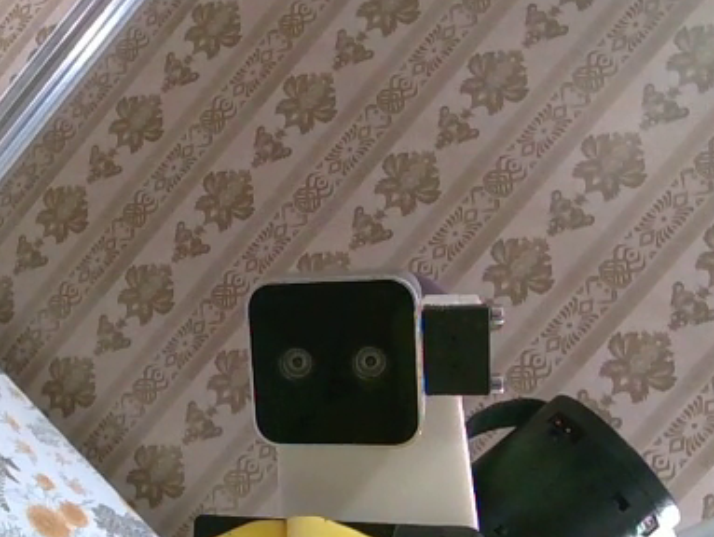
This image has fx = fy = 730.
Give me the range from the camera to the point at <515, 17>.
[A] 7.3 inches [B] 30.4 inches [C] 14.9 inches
B
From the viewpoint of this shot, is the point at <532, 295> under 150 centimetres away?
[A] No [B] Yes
B
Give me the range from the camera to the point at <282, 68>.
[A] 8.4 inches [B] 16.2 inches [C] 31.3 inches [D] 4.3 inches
C
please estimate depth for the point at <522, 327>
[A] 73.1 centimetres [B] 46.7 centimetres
A
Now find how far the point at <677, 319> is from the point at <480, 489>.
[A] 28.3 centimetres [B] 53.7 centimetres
B
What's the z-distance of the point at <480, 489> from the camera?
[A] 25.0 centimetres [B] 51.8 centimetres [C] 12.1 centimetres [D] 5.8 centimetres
A
